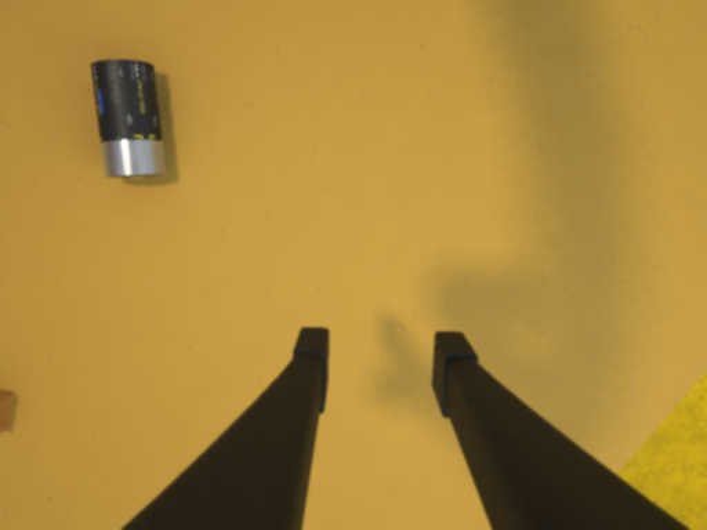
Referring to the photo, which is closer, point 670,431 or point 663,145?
point 663,145

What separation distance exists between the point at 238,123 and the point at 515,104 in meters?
0.171

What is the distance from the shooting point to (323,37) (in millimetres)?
319

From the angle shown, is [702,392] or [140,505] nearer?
[140,505]

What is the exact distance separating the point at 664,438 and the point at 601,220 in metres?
1.016

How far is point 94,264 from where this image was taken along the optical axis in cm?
33.1

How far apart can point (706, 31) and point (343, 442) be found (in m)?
0.349

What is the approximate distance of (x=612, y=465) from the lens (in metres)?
0.375

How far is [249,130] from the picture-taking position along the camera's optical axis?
12.78 inches

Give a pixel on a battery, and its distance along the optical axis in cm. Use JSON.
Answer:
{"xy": [129, 119], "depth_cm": 28.9}

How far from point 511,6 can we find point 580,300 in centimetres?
19.0

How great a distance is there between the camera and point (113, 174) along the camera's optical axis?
0.962 ft

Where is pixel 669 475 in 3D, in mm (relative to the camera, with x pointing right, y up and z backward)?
(678, -453, -1152)

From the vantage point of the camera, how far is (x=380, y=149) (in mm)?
332

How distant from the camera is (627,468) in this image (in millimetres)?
1143

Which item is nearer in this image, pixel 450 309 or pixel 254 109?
pixel 254 109

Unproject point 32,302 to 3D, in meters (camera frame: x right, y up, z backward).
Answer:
(-0.199, -0.024, -0.332)

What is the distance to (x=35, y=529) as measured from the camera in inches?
13.95
